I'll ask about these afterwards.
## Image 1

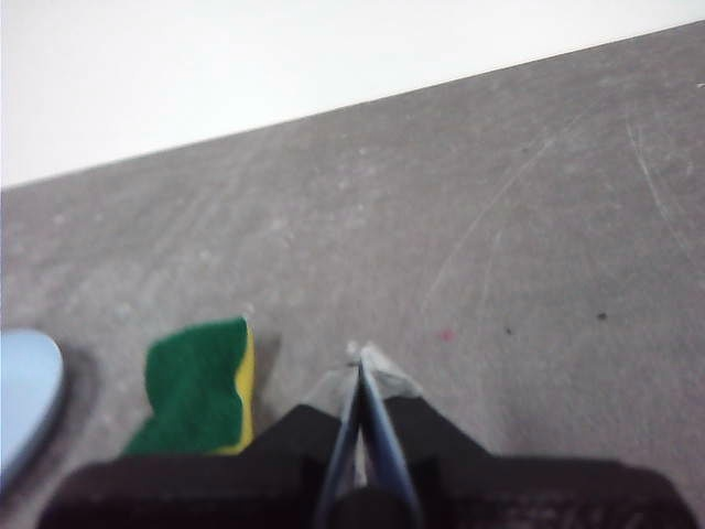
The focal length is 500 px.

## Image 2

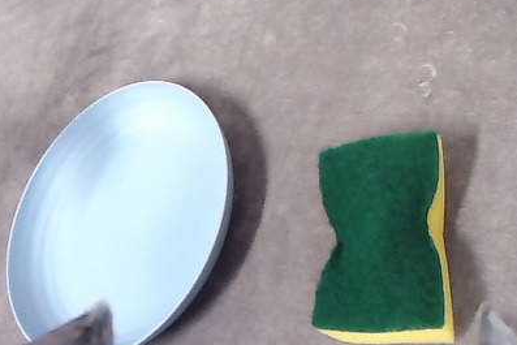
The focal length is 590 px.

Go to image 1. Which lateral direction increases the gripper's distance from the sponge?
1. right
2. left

1

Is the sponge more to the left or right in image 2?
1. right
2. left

1

